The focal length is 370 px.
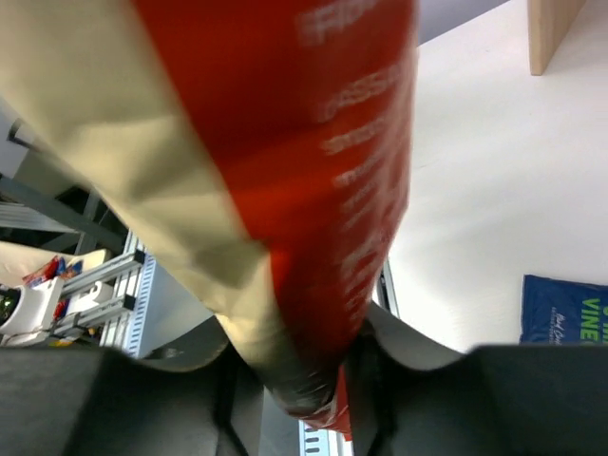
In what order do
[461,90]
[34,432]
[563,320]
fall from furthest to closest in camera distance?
[461,90], [563,320], [34,432]

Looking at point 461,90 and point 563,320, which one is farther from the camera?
point 461,90

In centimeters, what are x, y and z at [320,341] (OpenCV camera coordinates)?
(0.3, 2.3, 7.9)

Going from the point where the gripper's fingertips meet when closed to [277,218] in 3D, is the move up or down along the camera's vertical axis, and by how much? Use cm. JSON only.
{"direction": "up", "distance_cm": 2.1}

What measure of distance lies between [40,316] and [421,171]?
82.9cm

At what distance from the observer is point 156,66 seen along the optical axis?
37 millimetres

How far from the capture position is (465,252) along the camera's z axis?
466 mm

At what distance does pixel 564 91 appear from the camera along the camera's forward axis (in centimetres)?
50.2

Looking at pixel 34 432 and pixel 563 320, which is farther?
pixel 563 320

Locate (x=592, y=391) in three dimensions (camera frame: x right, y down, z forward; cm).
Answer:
(2.4, 1.4, 3.1)

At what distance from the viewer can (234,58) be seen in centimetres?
3.7

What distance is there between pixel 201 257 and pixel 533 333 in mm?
416

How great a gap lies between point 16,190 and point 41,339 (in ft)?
5.645

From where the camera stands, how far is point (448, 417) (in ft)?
0.132

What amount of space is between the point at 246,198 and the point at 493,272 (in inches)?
17.93

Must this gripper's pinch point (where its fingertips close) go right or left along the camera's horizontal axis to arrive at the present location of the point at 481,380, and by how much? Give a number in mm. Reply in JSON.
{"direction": "right", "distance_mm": 17}

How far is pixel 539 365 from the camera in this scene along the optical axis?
3.3 cm

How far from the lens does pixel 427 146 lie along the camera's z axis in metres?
0.576

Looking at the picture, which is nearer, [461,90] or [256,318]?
[256,318]

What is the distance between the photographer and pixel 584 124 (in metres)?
0.466

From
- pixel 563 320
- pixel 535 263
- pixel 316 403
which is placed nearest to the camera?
pixel 316 403

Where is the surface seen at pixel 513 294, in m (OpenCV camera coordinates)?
(0.231, 0.071, 0.415)

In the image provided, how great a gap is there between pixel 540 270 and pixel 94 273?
84.8 cm

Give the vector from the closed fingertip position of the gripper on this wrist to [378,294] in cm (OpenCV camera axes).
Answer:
(9.7, 6.5, 35.3)

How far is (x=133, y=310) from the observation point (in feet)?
2.396

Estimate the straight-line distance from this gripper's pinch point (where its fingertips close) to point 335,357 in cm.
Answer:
5.7

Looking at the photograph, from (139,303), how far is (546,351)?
794 millimetres
